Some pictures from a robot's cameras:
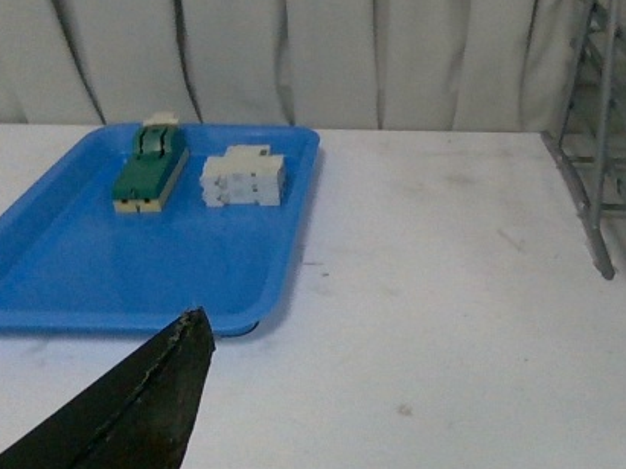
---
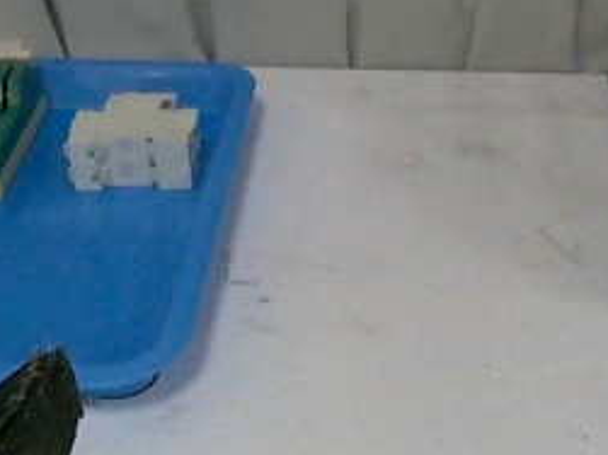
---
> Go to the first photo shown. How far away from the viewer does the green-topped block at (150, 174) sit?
60.3 cm
